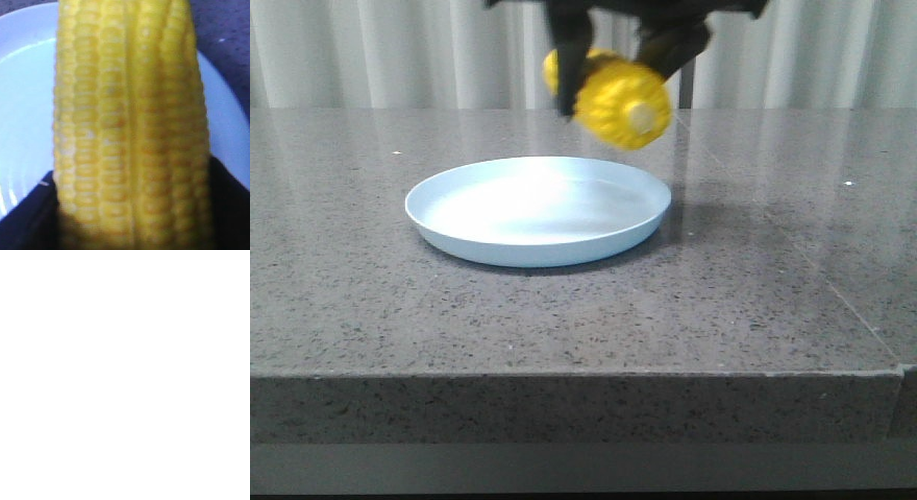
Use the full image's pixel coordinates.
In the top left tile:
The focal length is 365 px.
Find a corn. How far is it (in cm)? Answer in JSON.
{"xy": [129, 105], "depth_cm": 9.3}
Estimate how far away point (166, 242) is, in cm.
8.7
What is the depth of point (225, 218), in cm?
9.3
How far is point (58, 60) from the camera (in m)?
0.106
